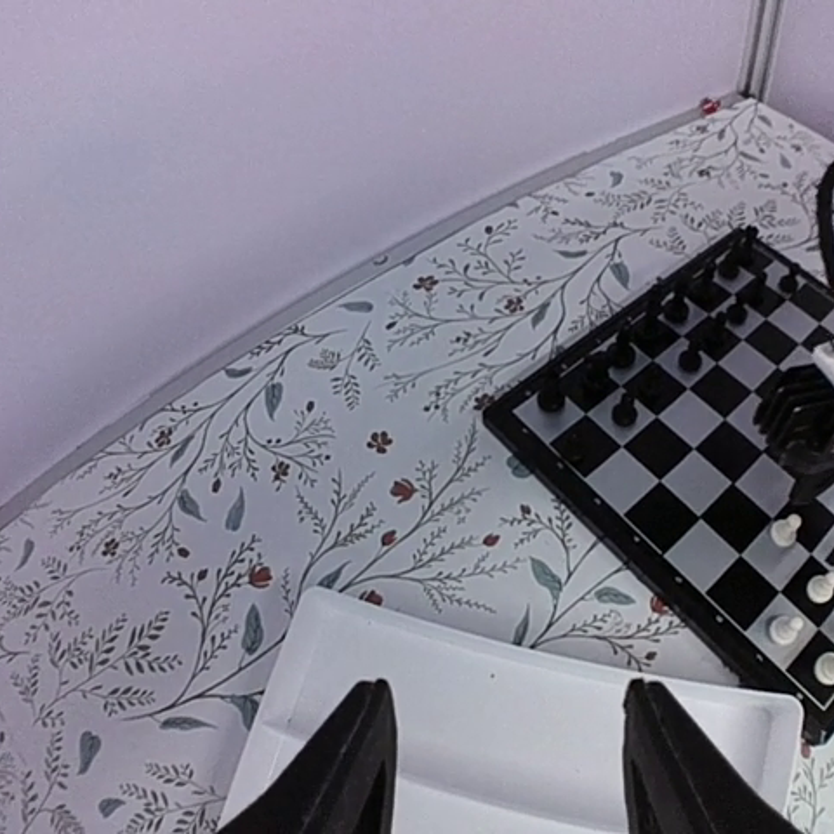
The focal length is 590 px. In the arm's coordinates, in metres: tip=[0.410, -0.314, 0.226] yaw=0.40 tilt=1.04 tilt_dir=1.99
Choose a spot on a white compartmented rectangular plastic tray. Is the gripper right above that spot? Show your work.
White compartmented rectangular plastic tray: at (509, 730)
Where the gripper would land: (529, 746)
Offset right in the picture ≈ -0.010 m
Offset up in the picture ≈ 0.009 m
Picture right, in the arm's axes = (cos(yaw), sin(yaw)) = (cos(0.40), sin(0.40)) = (0.921, 0.389)
Picture up, in the arm's axes = (-sin(yaw), cos(yaw)) = (-0.389, 0.921)
Move = offset right × picture right + offset up × picture up = -0.010 × (0.921, 0.389) + 0.009 × (-0.389, 0.921) = (-0.013, 0.004) m
Target = tip + move = (0.410, -0.314) + (-0.013, 0.004) = (0.397, -0.310) m
Distance to move = √((-0.013)² + 0.004²) = 0.014 m
Lined up (within 0.02 m)? 0.014 < 0.02, so yes
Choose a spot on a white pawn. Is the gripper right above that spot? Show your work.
White pawn: at (784, 529)
Where the gripper would land: (529, 746)
Offset right in the picture ≈ 0.147 m
Offset up in the picture ≈ 0.106 m
Picture right, in the arm's axes = (cos(yaw), sin(yaw)) = (cos(0.40), sin(0.40)) = (0.921, 0.389)
Picture up, in the arm's axes = (-sin(yaw), cos(yaw)) = (-0.389, 0.921)
Move = offset right × picture right + offset up × picture up = 0.147 × (0.921, 0.389) + 0.106 × (-0.389, 0.921) = (0.094, 0.155) m
Target = tip + move = (0.410, -0.314) + (0.094, 0.155) = (0.504, -0.159) m
Distance to move = √(0.094² + 0.155²) = 0.181 m
Lined up (within 0.02 m)? 0.181 ≥ 0.02, so no
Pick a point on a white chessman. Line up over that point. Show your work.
White chessman: at (819, 589)
Where the gripper would land: (529, 746)
Offset right in the picture ≈ 0.162 m
Offset up in the picture ≈ 0.068 m
Picture right, in the arm's axes = (cos(yaw), sin(yaw)) = (cos(0.40), sin(0.40)) = (0.921, 0.389)
Picture up, in the arm's axes = (-sin(yaw), cos(yaw)) = (-0.389, 0.921)
Move = offset right × picture right + offset up × picture up = 0.162 × (0.921, 0.389) + 0.068 × (-0.389, 0.921) = (0.123, 0.126) m
Target = tip + move = (0.410, -0.314) + (0.123, 0.126) = (0.533, -0.188) m
Distance to move = √(0.123² + 0.126²) = 0.176 m
Lined up before moving (within 0.02 m)? 0.176 ≥ 0.02, so no
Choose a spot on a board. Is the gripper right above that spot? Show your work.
Board: at (680, 487)
Where the gripper would land: (529, 746)
Offset right in the picture ≈ 0.091 m
Offset up in the picture ≈ 0.140 m
Picture right, in the arm's axes = (cos(yaw), sin(yaw)) = (cos(0.40), sin(0.40)) = (0.921, 0.389)
Picture up, in the arm's axes = (-sin(yaw), cos(yaw)) = (-0.389, 0.921)
Move = offset right × picture right + offset up × picture up = 0.091 × (0.921, 0.389) + 0.140 × (-0.389, 0.921) = (0.029, 0.164) m
Target = tip + move = (0.410, -0.314) + (0.029, 0.164) = (0.439, -0.150) m
Distance to move = √(0.029² + 0.164²) = 0.167 m
Lined up (within 0.02 m)? 0.167 ≥ 0.02, so no
